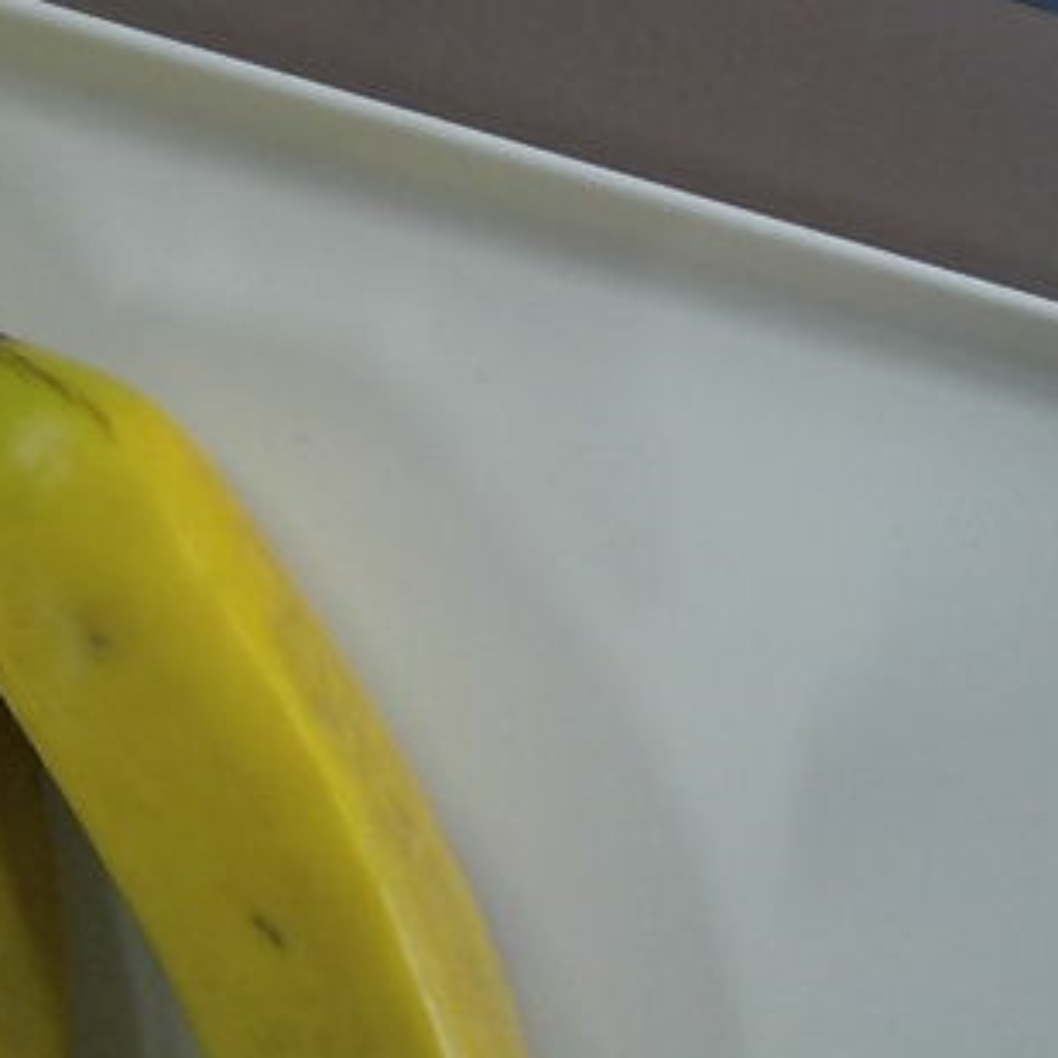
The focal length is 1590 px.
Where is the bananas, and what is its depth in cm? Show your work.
Pixel: (190, 748)
Opposite edges: (76, 817), (351, 671)
Apparent size = √((351 - 76)² + (817 - 671)²) = 311 px
Physical size ≈ 3.6 cm
Depth = focal length × physical size / apparent size = 1590 × 3.6 / 311 = 18.4 cm
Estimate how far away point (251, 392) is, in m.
0.222
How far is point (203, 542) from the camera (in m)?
0.185
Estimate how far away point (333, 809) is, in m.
0.180
